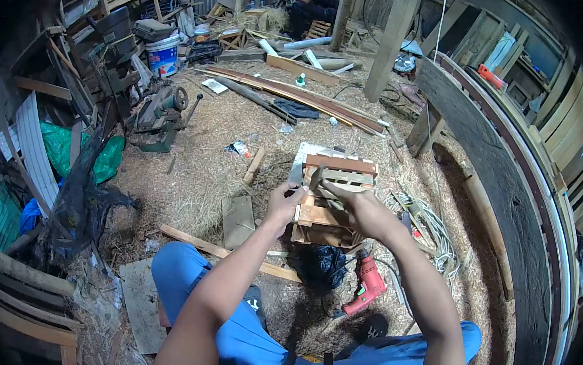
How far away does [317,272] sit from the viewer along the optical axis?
0.698 metres

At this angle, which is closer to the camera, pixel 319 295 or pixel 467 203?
pixel 319 295

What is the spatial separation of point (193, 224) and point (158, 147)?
431 mm

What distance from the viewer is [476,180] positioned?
2.730ft

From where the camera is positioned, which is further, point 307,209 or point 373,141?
point 373,141

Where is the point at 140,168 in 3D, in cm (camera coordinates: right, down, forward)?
(-74.6, -8.1, 83.5)

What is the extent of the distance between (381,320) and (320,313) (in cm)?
25.8

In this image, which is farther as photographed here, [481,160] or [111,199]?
[111,199]

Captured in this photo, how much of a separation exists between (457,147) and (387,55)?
0.720 m

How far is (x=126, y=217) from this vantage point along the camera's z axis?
73.3 cm

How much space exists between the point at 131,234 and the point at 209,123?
27.96 inches

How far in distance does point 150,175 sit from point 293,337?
3.045 feet

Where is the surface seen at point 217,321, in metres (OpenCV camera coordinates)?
(-0.121, 0.225, 0.271)

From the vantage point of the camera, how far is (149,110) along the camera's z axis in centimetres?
81.2

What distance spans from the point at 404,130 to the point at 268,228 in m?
1.113

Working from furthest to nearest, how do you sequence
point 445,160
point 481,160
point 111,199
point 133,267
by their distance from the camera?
1. point 445,160
2. point 111,199
3. point 133,267
4. point 481,160

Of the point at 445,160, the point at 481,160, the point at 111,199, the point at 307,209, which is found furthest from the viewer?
the point at 445,160

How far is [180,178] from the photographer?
889 mm

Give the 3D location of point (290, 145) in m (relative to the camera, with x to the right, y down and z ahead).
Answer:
(-0.006, -0.191, 1.059)

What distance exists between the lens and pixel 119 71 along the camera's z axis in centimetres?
55.4

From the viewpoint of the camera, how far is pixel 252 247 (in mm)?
389

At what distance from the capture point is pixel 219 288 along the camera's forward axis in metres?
0.298

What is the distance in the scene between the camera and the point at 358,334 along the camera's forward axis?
58.3cm
